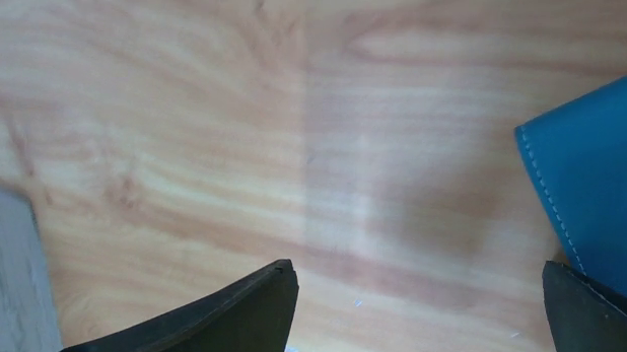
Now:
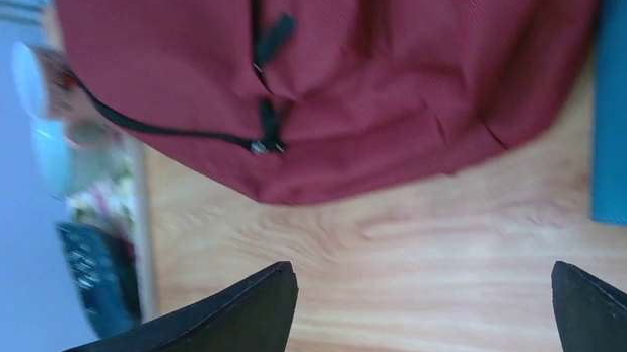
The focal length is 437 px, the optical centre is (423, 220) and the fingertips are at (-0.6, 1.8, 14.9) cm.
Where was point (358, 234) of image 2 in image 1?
[345, 45]
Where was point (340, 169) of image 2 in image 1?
out of view
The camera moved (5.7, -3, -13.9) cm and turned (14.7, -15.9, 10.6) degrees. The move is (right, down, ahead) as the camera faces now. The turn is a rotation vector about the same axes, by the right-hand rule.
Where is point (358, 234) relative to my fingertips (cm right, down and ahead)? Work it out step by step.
Match in image 1: (345, 45)
Lens distortion: small
Corrected for the turn = (345, 45) rotated by (-14.7, 15.9, -10.6) degrees = (450, 172)
Shift in x = 450 - 358 = 92 px
Pixels from centre = 450 - 423 = 27 px
Depth = (focal length * move right - pixels from centre * move ahead) / shift = (437 * 5.7 - 27 * (-13.9)) / 92 = (2490.9 - (-375.3)) / 92 = 2866.2 / 92 = 31.2 cm
Right of the camera = (x - centre x) * depth / focal length = (358 - 423) * 31.2 / 437 = -4.6 cm
Down from the camera = (y - centre y) * depth / focal length = (234 - 220) * 31.2 / 437 = 1.0 cm
Offset = (right, down, depth) - fingertips = (-4.6, 1.0, 31.2) - (-0.6, 1.8, 14.9) = (-4.0, -0.8, 16.3) cm
Between the fingers? no
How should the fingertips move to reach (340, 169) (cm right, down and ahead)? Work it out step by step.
Match in image 1: out of view, so can't triangulate
Depth ≈ 25.2 cm
Right of the camera = (x - centre x) * depth / focal length = (340 - 423) * 25.2 / 437 = -4.8 cm
Down from the camera = (y - centre y) * depth / focal length = (169 - 220) * 25.2 / 437 = -2.9 cm
Offset = (right, down, depth) - fingertips = (-4.8, -2.9, 25.2) - (-0.6, 1.8, 14.9) = (-4.2, -4.7, 10.3) cm
Between the fingers? no
